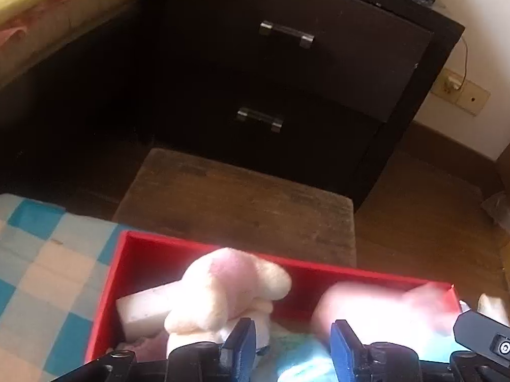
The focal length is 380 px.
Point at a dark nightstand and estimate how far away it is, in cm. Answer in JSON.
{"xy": [296, 50], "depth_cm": 59.5}
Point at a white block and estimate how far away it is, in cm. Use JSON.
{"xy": [143, 310], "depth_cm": 23.0}
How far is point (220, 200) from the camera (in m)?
0.43
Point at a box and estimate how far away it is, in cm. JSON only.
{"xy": [128, 264], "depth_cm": 25.8}
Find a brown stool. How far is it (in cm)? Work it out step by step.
Pixel: (245, 202)
Edge pixels: (131, 184), (355, 233)
Span in the image = sqrt((355 - 131)**2 + (233 - 184)**2) = 229 px
Physical span ~ 27.1 cm
Distance from the camera = focal length * physical span / span in the image = 380 * 27.1 / 229 = 45.0 cm
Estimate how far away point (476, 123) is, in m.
1.04
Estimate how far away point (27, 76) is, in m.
0.36
